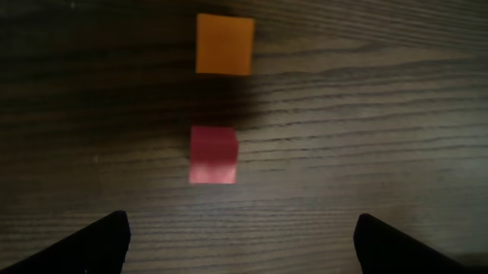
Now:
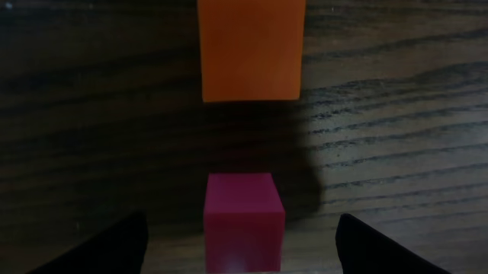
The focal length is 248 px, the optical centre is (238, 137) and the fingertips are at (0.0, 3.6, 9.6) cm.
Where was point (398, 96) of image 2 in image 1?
[312, 83]
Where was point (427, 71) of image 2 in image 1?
[328, 69]
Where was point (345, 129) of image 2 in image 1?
[280, 102]
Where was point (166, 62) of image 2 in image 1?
[170, 50]
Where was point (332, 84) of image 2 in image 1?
[272, 72]
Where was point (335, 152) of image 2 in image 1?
[274, 117]
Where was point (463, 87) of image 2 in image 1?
[349, 82]
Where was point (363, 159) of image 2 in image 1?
[292, 123]
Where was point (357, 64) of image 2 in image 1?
[287, 61]
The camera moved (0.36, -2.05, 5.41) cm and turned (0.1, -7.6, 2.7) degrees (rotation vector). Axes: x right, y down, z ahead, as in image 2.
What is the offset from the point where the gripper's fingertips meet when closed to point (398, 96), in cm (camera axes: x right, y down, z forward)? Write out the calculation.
Same point in image 1: (312, 83)
Lens distortion: small
Corrected for the turn = (312, 83) rotated by (-0.1, 7.6, -2.7) degrees = (347, 76)
Shift in x = 347 − 398 = -51 px
Pixels from centre = 347 − 238 = 109 px
Depth = (focal length × move right − pixels from centre × move ahead) ÷ shift = (248 × 0.36 − 109 × 5.41) ÷ (-51) = (89.28 − 589.69) ÷ (-51) = -500.41 ÷ (-51) = 9.8 cm
Right of the camera = (x − centre x) × depth ÷ focal length = (398 − 238) × 9.8 ÷ 248 = 6.3 cm
Down from the camera = (y − centre y) × depth ÷ focal length = (96 − 137) × 9.8 ÷ 248 = -1.6 cm
From the fingertips = (right, down, depth) − fingertips = (6.3, -1.6, 9.8) − (0.0, 3.6, 9.6) = (6.3, -5.2, 0.2) cm
Between the fingers? no
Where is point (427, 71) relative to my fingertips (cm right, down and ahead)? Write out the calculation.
Same point in image 1: (328, 69)
Lens distortion: small
Corrected for the turn = (328, 69) rotated by (-0.1, 7.6, -2.7) degrees = (364, 60)
Shift in x = 364 − 427 = -63 px
Pixels from centre = 364 − 238 = 126 px
Depth = (focal length × move right − pixels from centre × move ahead) ÷ shift = (248 × 0.36 − 126 × 5.41) ÷ (-63) = (89.28 − 681.66) ÷ (-63) = -592.38 ÷ (-63) = 9.4 cm
Right of the camera ≈ 7.3 cm
Down from the camera ≈ -2.6 cm
From the fingertips = (right, down, depth) − fingertips = (7.3, -2.6, 9.4) − (0.0, 3.6, 9.6) = (7.3, -6.2, -0.2) cm
Between the fingers? no
